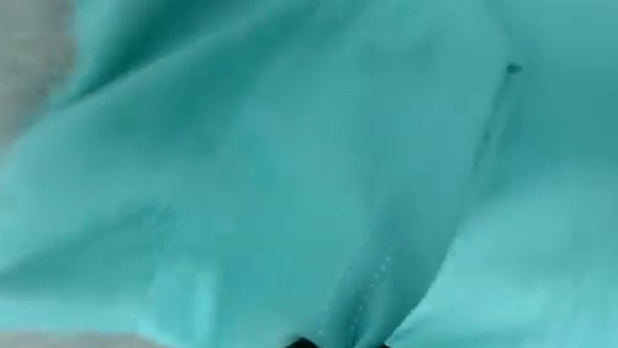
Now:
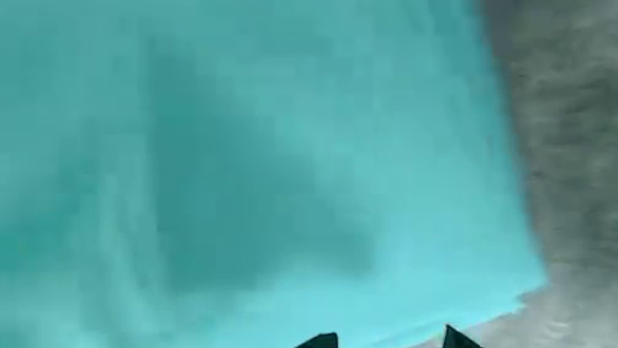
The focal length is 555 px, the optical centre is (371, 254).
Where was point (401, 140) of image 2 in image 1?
out of view
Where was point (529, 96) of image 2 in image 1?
out of view
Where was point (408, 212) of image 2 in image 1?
out of view
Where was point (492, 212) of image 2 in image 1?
out of view
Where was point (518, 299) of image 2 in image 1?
out of view
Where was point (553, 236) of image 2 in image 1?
out of view
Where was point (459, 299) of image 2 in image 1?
out of view
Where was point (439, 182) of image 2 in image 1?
out of view
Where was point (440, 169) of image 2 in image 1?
out of view
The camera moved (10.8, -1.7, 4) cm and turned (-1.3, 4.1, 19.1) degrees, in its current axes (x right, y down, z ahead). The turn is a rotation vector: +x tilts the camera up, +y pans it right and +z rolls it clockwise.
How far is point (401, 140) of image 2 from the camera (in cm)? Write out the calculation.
In image 1: out of view, so can't triangulate
Depth by eye ~ 14.3 cm
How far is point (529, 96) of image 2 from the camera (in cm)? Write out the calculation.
In image 1: out of view, so can't triangulate
Depth by eye ~ 14.1 cm
